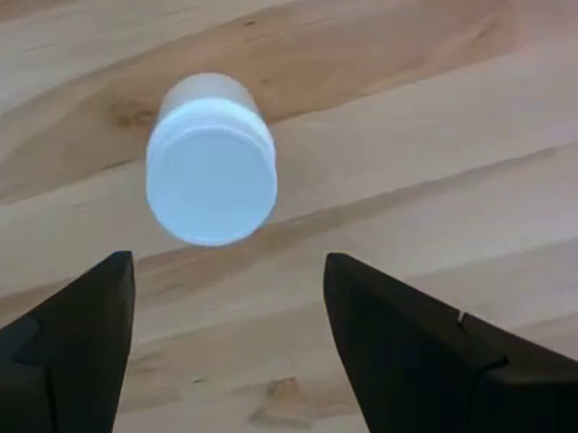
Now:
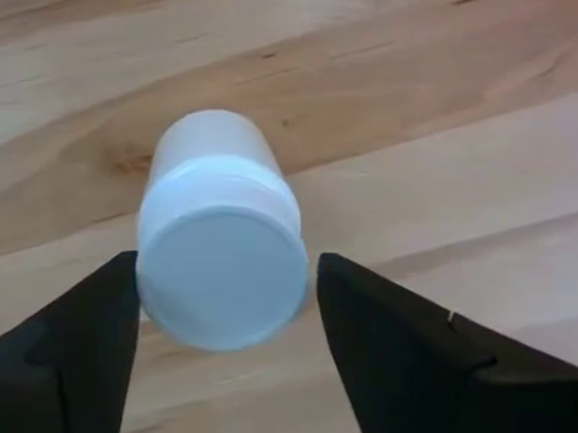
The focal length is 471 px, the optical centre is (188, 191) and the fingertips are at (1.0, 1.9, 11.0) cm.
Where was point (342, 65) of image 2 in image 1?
[311, 32]
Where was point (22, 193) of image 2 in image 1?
[42, 143]
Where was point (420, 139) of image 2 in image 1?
[378, 95]
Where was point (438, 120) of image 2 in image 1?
[392, 78]
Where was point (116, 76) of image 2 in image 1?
[122, 42]
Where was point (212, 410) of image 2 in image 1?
[207, 339]
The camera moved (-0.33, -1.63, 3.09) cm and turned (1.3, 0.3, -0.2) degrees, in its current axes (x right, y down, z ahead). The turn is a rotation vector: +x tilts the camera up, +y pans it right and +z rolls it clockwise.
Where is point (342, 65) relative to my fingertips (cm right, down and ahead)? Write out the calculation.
In image 1: (311, 32)
Lens distortion: small
With the camera's turn undone = (311, 32) rotated by (-1.3, -0.3, 0.2) degrees = (308, 44)
Parallax in x = 308 - 342 = -34 px
Pixels from centre = 308 - 188 = 120 px
Depth = (focal length * move right - pixels from centre * move ahead) / parallax = (471 * (-0.33) - 120 * 3.09) / (-34) = (-155.43 - 370.8) / (-34) = -526.23 / (-34) = 15.5 cm
Right of the camera = (x - centre x) * depth / focal length = (342 - 188) * 15.5 / 471 = 5.1 cm
Down from the camera = (y - centre y) * depth / focal length = (65 - 191) * 15.5 / 471 = -4.1 cm
Offset = (right, down, depth) - fingertips = (5.1, -4.1, 15.5) - (1.0, 1.9, 11.0) = (4.1, -6.0, 4.5) cm
Is that point where the fingertips would close? no
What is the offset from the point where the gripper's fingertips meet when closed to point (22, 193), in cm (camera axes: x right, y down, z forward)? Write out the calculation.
In image 1: (42, 143)
Lens distortion: small
With the camera's turn undone = (42, 143) rotated by (-1.3, -0.3, 0.2) degrees = (40, 153)
Parallax in y = 153 - 193 = -40 px
Pixels from centre = 153 - 191 = -38 px
Depth = (focal length * move down - pixels from centre * move ahead) / parallax = (471 * (-1.63) - (-38) * 3.09) / (-40) = (-767.73 - (-117.42)) / (-40) = -650.31 / (-40) = 16.3 cm
Right of the camera = (x - centre x) * depth / focal length = (22 - 188) * 16.3 / 471 = -5.7 cm
Down from the camera = (y - centre y) * depth / focal length = (193 - 191) * 16.3 / 471 = 0.1 cm
Offset = (right, down, depth) - fingertips = (-5.7, 0.1, 16.3) - (1.0, 1.9, 11.0) = (-6.7, -1.8, 5.3) cm
Is that point where the fingertips would close? no
